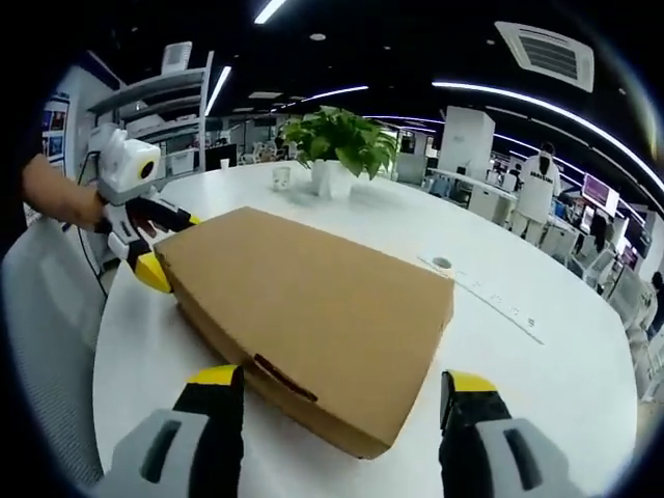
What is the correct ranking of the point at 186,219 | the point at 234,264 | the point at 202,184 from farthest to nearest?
1. the point at 202,184
2. the point at 186,219
3. the point at 234,264

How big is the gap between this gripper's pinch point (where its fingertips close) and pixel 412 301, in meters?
0.051

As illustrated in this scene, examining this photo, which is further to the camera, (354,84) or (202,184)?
(354,84)

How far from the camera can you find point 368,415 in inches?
3.00

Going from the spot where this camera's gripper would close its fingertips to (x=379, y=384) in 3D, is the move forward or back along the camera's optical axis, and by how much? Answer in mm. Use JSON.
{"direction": "back", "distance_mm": 38}

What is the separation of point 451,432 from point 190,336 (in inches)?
10.18

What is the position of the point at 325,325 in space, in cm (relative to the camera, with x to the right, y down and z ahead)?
(-0.9, 3.1, 11.8)

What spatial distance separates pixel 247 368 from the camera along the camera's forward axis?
0.110 m

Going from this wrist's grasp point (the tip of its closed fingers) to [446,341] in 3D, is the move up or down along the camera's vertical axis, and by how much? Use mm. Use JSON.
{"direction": "down", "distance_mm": 33}

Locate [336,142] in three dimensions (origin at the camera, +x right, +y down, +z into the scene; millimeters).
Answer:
(-15, -369, 564)

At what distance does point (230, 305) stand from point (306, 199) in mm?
584

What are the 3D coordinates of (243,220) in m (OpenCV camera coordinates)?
(-0.114, -0.056, 0.230)

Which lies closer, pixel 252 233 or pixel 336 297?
pixel 336 297

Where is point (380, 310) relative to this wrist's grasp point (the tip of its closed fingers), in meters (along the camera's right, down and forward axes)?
(0.012, -0.030, 0.003)

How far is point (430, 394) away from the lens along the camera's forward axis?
17.5cm

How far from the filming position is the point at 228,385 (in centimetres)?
8.1

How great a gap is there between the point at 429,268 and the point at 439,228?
0.244 meters

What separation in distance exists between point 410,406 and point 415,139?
21.728 ft

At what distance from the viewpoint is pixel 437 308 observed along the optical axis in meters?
0.135

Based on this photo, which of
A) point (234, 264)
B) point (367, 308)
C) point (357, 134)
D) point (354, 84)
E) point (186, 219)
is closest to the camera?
point (367, 308)

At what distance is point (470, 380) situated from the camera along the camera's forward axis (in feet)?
0.268

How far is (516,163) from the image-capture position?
13.593 feet

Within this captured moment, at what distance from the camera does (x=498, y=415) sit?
0.052 metres

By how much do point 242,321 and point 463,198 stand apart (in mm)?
4417

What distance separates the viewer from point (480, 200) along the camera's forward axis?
2.415 metres

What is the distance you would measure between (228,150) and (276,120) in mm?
4780

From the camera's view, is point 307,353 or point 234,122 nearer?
point 307,353
